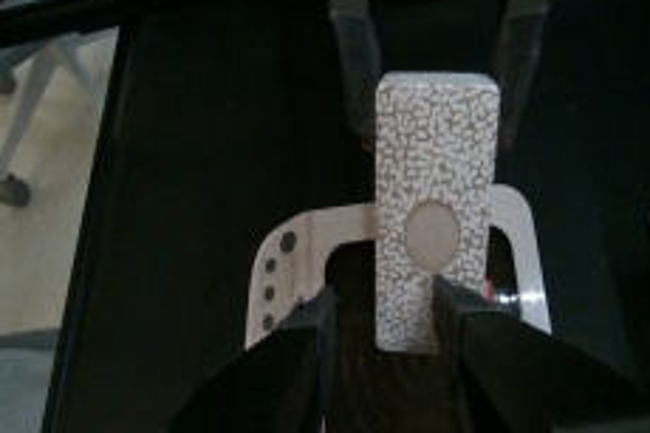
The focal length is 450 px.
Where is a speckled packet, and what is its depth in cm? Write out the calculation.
Location: (439, 174)
Opposite edges: (377, 212), (487, 212)
Span in the image = 487 - 377 = 110 px
Physical span ~ 3.6 cm
Distance from the camera = focal length * physical span / span in the image = 450 * 3.6 / 110 = 14.7 cm
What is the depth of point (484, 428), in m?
0.11
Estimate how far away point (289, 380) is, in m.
0.09
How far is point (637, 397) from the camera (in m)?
0.08
